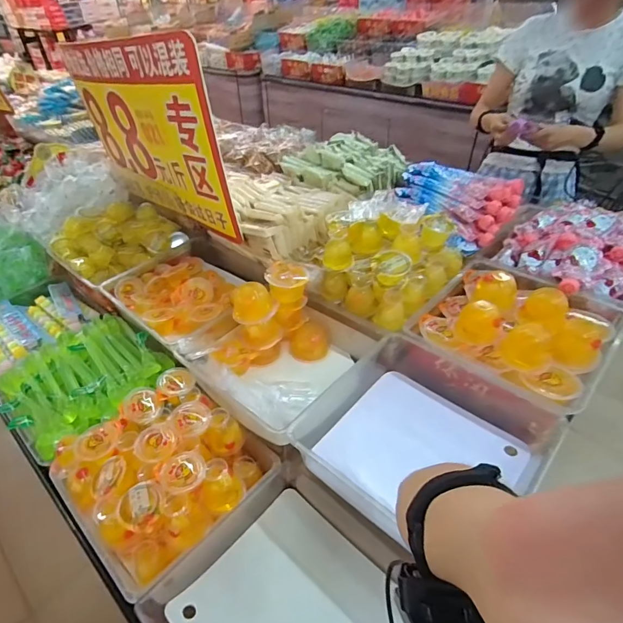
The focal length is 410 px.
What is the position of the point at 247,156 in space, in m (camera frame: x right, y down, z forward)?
(-0.192, -0.458, 1.221)

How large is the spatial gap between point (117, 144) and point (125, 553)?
96.2cm

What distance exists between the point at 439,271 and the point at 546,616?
31.60 inches

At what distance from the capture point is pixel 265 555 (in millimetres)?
639

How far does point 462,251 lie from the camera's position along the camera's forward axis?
0.959 meters

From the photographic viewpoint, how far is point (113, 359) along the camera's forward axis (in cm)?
83.3

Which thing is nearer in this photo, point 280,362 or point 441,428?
point 441,428

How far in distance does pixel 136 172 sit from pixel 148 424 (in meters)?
0.709

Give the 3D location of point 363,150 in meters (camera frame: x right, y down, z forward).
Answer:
(0.128, -0.412, 1.093)

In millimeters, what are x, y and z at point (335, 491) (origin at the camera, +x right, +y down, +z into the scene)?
(35, 277, 618)

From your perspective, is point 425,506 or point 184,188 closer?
point 425,506

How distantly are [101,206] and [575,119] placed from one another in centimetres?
137.0

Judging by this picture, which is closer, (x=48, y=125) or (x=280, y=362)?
(x=280, y=362)

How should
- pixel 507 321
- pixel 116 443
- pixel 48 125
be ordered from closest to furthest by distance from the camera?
1. pixel 116 443
2. pixel 507 321
3. pixel 48 125

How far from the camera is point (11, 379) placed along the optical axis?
2.604 ft

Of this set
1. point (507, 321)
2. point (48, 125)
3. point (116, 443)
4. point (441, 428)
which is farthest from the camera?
point (48, 125)

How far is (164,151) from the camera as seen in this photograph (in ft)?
2.927

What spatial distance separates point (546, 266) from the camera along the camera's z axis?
92.2cm

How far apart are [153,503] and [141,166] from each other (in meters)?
0.827

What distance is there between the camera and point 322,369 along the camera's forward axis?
81.5 cm

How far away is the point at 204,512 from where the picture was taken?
612 millimetres

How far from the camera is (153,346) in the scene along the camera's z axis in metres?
0.849

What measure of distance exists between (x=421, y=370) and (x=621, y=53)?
105.3cm
